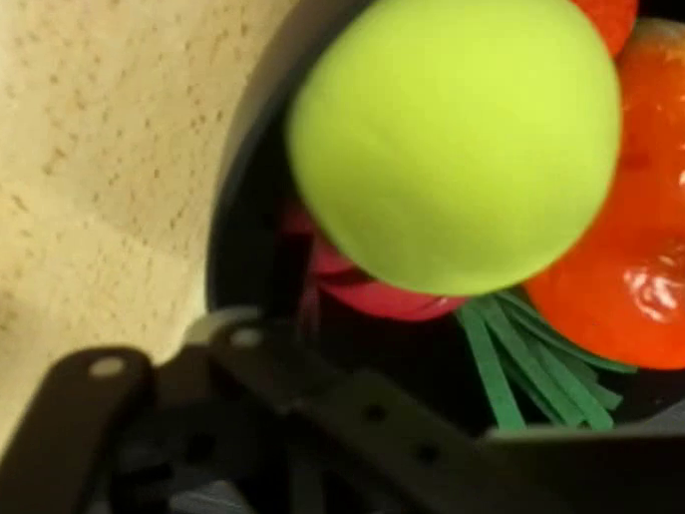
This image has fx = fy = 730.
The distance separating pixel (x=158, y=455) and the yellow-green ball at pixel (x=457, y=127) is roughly 7.4 centimetres.
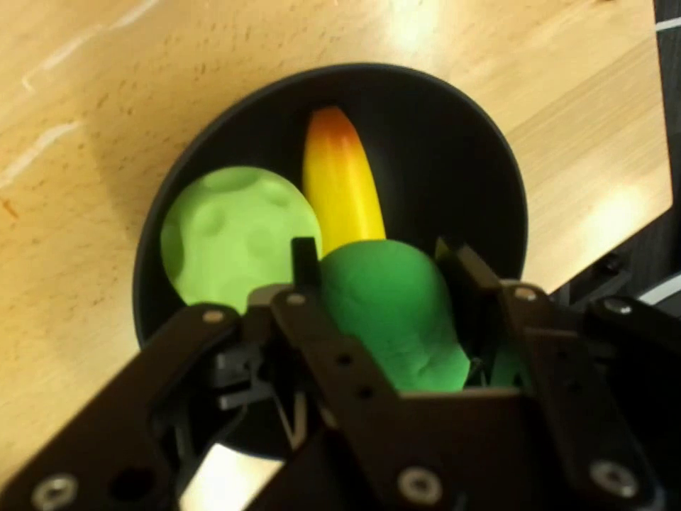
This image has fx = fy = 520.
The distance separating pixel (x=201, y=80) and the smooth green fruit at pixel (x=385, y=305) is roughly 13.6 centimetres.
